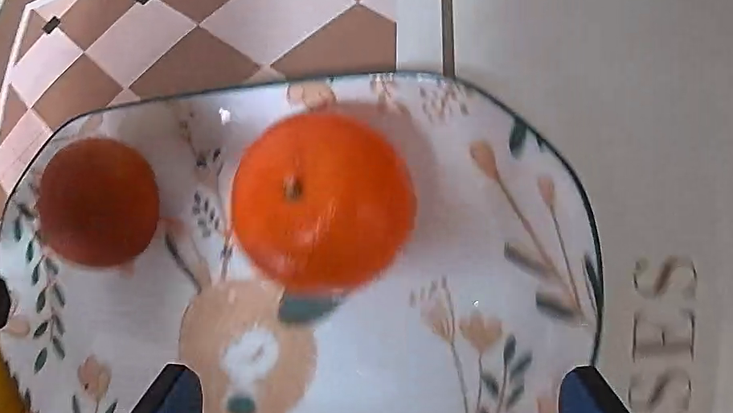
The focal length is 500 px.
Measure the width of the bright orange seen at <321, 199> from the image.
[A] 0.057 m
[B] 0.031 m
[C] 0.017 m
A
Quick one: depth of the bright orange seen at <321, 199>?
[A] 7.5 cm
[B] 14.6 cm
B
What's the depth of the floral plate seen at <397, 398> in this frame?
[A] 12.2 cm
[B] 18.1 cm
B
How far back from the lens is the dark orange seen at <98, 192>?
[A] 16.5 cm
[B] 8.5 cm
A
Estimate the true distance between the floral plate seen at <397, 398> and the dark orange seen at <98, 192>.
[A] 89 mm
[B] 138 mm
B
